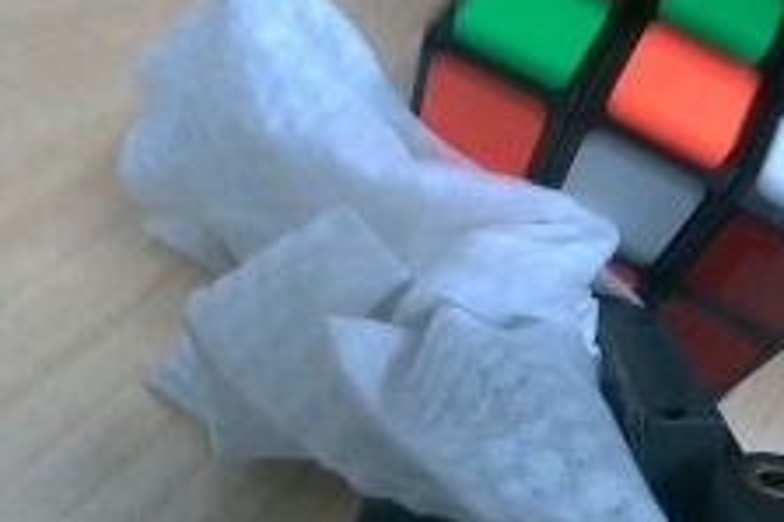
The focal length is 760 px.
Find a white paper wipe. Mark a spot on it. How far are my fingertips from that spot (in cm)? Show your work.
Where the fingertips would meet: pixel (559, 380), depth ≈ 11.2 cm
White paper wipe: pixel (383, 352), depth ≈ 7.4 cm
Forward = object depth − fingertip depth = 7.4 − 11.2 = -3.8 cm
Right of the fingertips ≈ -2.1 cm
Down from the fingertips ≈ -0.5 cm
Distance = √(forward² + right² + down²) = √((-3.8)² + (-2.1)² + (-0.5)²) = 4.4 cm
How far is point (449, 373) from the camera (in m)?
0.071
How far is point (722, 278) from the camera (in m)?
0.088
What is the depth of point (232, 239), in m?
0.096
